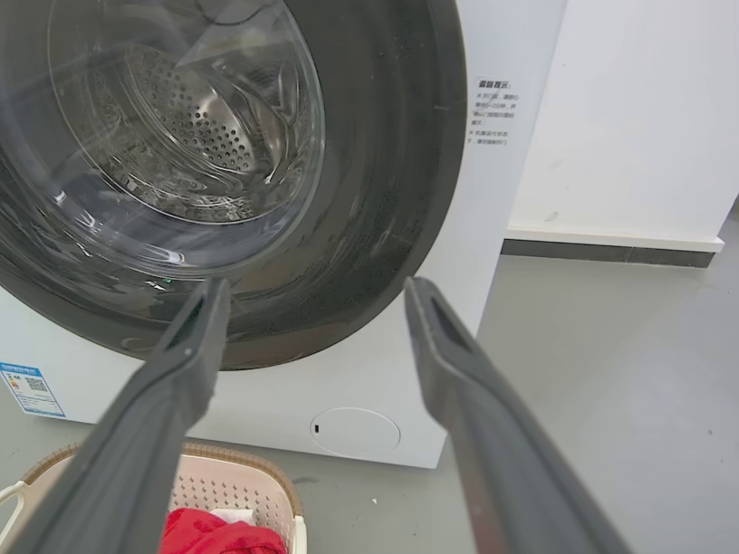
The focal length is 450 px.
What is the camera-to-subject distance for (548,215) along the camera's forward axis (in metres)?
1.053

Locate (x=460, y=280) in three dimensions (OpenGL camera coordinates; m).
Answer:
(0.082, -0.003, -0.434)

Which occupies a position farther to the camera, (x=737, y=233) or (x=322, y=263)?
(x=737, y=233)

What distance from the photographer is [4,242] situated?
0.398m

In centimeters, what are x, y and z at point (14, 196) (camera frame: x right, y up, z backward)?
(-34.2, 7.7, -38.6)

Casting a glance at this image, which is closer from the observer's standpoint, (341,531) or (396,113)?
(396,113)

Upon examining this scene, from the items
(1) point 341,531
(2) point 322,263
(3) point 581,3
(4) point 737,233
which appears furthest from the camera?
(4) point 737,233

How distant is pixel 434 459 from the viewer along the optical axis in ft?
2.025

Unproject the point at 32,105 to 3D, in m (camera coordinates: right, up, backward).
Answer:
(-0.310, 0.159, -0.368)

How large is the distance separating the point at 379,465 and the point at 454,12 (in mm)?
580

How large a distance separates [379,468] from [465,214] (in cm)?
42.3

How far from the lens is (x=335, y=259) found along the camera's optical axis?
38.7 cm

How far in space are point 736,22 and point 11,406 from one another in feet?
4.581

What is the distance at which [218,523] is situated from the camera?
1.569 feet

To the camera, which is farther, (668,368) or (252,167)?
(668,368)

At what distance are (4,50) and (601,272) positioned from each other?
1.145 m

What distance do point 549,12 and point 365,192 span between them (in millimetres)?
168

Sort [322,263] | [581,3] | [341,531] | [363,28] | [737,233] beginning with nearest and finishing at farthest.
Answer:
[363,28] < [322,263] < [341,531] < [581,3] < [737,233]

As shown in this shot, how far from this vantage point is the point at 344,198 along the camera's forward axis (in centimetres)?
35.8

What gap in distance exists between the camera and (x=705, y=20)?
2.663 feet

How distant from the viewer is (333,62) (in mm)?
299

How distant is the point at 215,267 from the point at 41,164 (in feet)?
0.645

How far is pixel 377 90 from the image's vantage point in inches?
11.82
